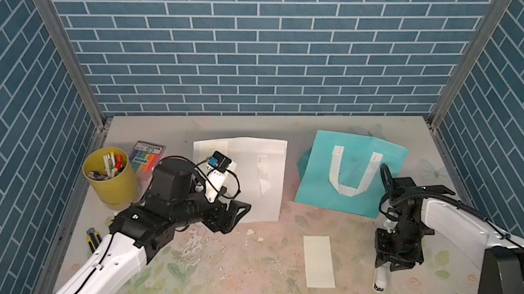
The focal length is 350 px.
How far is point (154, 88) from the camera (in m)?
1.17
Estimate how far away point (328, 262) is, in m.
0.91
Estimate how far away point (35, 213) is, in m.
0.91
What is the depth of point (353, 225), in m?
0.98
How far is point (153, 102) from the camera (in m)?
1.21
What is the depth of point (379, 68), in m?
1.11
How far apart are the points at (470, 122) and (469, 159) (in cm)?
11.4
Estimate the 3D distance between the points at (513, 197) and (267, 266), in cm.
65.7
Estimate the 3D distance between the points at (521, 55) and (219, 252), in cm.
91.4
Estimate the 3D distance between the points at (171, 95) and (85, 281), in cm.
80.8
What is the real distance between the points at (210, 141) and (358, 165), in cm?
38.7
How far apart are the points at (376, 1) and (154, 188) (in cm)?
76.3
